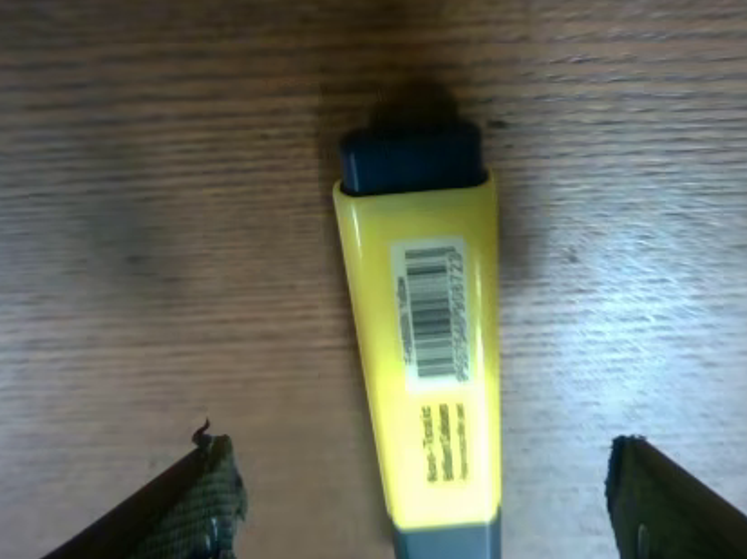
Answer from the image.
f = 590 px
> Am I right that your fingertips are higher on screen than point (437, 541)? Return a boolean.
true
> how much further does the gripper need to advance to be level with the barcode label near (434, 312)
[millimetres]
14
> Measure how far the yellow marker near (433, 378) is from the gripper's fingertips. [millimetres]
16
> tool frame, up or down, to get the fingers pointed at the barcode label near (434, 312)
up
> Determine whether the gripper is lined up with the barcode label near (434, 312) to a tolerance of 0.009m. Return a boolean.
false
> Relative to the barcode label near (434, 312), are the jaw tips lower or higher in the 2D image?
lower
